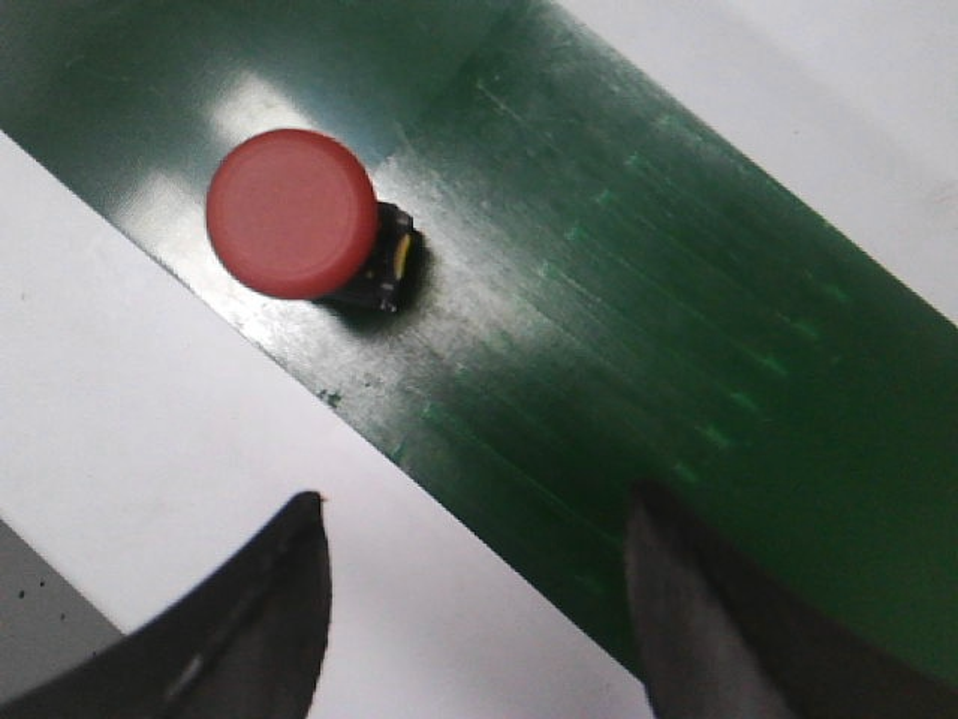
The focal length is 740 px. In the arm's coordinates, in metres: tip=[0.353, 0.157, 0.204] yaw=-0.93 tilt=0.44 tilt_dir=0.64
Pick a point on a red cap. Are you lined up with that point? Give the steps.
Red cap: pixel (291, 198)
Spot straight below the gripper: (490, 474)
Offset right in the picture ≈ -0.044 m
Offset up in the picture ≈ 0.069 m
Picture right, in the arm's axes = (cos(yaw), sin(yaw)) = (cos(-0.93), sin(-0.93)) = (0.598, -0.802)
Picture up, in the arm's axes = (-sin(yaw), cos(yaw)) = (0.802, 0.598)
Move = offset right × picture right + offset up × picture up = -0.044 × (0.598, -0.802) + 0.069 × (0.802, 0.598) = (0.029, 0.077) m
Goal = tip + move = (0.353, 0.157) + (0.029, 0.077) = (0.382, 0.234) m
Distance to move = √(0.029² + 0.077²) = 0.082 m
Lined up (within 0.02 m)? 0.082 ≥ 0.02, so no
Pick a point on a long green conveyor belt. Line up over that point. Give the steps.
Long green conveyor belt: pixel (633, 310)
Spot straight below the gripper: (490, 474)
Offset right in the picture ≈ 0.046 m
Offset up in the picture ≈ 0.050 m
Picture right, in the arm's axes = (cos(yaw), sin(yaw)) = (cos(-0.93), sin(-0.93)) = (0.598, -0.802)
Picture up, in the arm's axes = (-sin(yaw), cos(yaw)) = (0.802, 0.598)
Move = offset right × picture right + offset up × picture up = 0.046 × (0.598, -0.802) + 0.050 × (0.802, 0.598) = (0.068, -0.007) m
Goal = tip + move = (0.353, 0.157) + (0.068, -0.007) = (0.421, 0.150) m
Distance to move = √(0.068² + (-0.007)²) = 0.068 m
Lined up before the move (within 0.02 m)? 0.068 ≥ 0.02, so no
